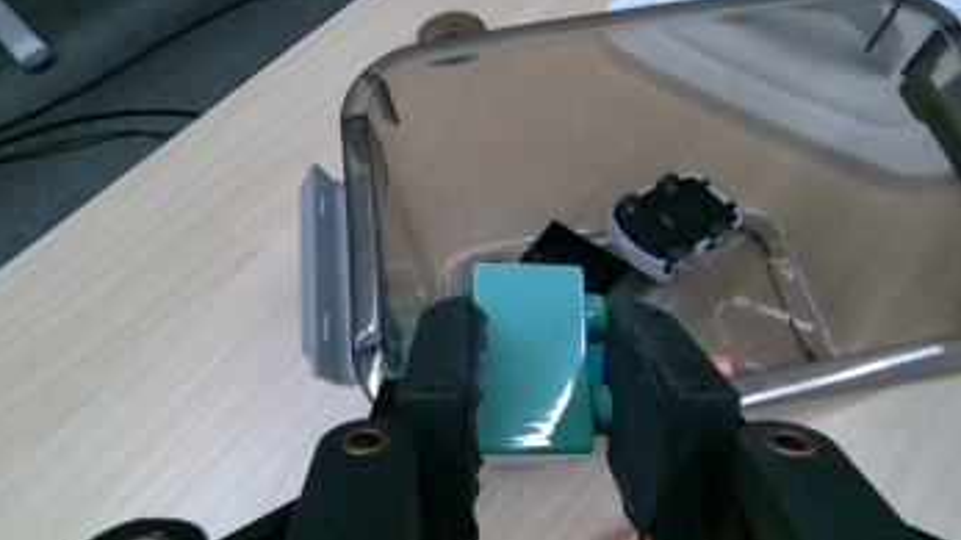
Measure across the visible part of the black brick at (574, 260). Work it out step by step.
Actual size: about 4.6 cm
Edges: (539, 240), (615, 285)
Size in the image = sqrt((615 - 539)^2 + (285 - 240)^2) = 88 px
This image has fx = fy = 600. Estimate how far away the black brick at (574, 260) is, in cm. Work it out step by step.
Depth = focal length * actual size / size in the image = 600 * 4.6 / 88 = 31.4 cm
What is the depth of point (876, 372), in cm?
16.8
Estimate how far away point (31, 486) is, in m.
0.301
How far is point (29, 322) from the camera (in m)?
0.342
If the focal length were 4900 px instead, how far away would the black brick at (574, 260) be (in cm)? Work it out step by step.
Depth = focal length * actual size / size in the image = 4900 * 4.6 / 88 = 256.1 cm
